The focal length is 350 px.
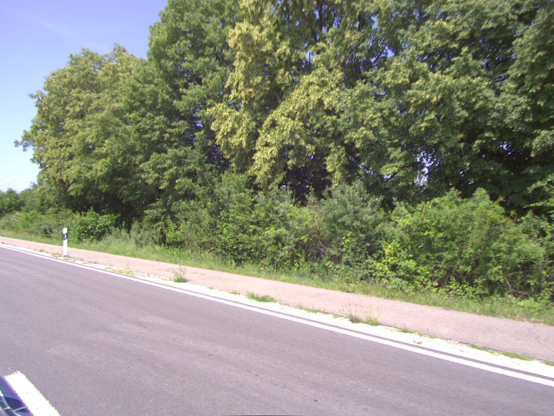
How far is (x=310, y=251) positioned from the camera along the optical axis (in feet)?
38.1

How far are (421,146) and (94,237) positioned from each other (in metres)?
21.0

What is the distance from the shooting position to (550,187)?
27.4 ft

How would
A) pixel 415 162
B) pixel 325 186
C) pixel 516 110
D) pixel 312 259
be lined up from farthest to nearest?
pixel 325 186 > pixel 312 259 > pixel 415 162 > pixel 516 110

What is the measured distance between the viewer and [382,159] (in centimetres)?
1084

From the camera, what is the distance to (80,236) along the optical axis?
22.6 meters

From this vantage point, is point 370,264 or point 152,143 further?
point 152,143

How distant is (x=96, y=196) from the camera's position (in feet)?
81.4

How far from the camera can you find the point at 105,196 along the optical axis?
27.6m

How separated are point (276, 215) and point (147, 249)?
26.7 feet

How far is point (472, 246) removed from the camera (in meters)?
7.99

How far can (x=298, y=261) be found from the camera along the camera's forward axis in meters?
11.1

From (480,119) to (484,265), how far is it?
10.9 feet

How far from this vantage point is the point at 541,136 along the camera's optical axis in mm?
7614

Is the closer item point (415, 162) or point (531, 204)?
point (531, 204)

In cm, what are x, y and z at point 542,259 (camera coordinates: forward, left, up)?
(762, -569, -107)

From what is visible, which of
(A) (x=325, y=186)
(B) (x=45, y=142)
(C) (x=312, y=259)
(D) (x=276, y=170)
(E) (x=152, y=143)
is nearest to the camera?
(C) (x=312, y=259)

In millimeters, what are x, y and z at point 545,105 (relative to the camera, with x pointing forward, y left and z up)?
(7828, -5912, 2190)

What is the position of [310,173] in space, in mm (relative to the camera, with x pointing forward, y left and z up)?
(13537, -1309, 1303)

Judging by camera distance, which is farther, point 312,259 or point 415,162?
point 312,259

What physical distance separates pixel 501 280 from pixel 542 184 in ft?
9.11

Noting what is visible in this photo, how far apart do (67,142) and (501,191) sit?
2863 centimetres

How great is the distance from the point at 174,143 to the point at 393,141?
11840 millimetres
